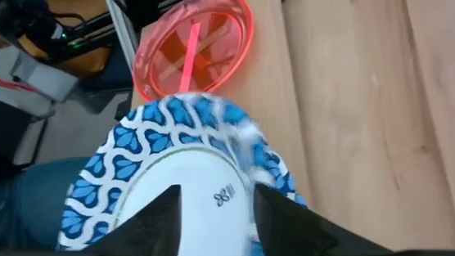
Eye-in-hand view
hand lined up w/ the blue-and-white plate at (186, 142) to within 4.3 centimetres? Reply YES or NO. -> YES.
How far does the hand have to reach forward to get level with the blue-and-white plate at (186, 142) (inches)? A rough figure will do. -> About 4 inches.
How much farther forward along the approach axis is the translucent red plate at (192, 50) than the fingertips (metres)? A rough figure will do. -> About 0.24 metres.
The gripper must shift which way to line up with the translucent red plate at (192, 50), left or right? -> Left.
